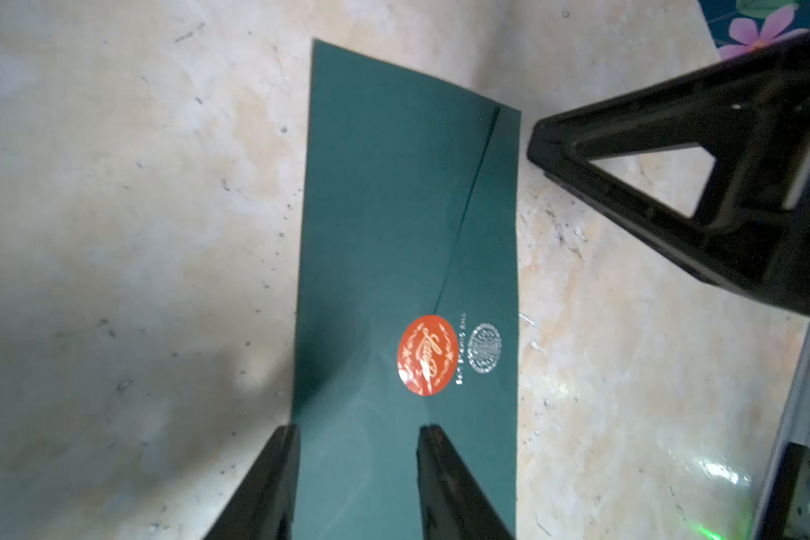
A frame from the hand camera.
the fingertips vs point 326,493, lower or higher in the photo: higher
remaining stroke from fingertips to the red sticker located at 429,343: 50 mm
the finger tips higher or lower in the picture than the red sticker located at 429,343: lower
